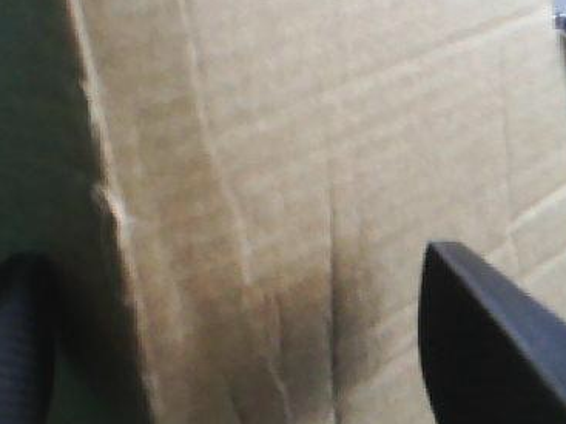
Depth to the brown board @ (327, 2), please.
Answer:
12.5 centimeters.
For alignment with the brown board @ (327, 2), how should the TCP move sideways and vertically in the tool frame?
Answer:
Right by 1.5 centimeters, up by 4.3 centimeters.
